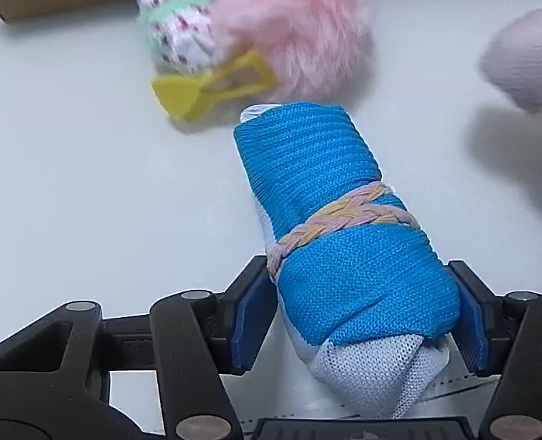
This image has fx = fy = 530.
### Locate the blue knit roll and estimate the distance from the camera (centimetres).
x=343, y=208, 13.7 cm

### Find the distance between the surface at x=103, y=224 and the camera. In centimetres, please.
about 19.2 cm

